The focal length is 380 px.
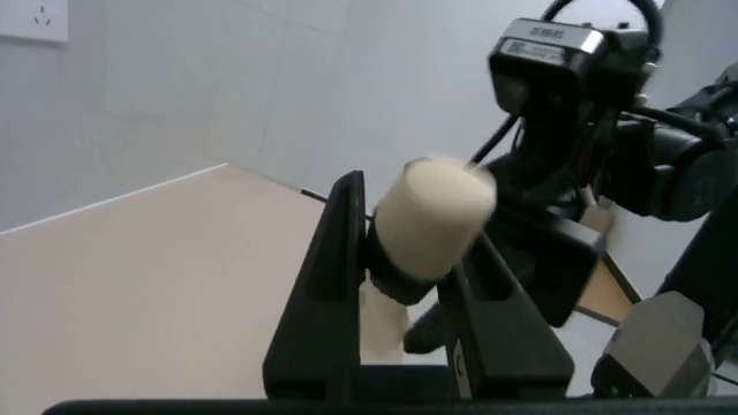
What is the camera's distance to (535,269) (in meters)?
0.201

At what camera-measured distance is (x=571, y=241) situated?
0.625 ft
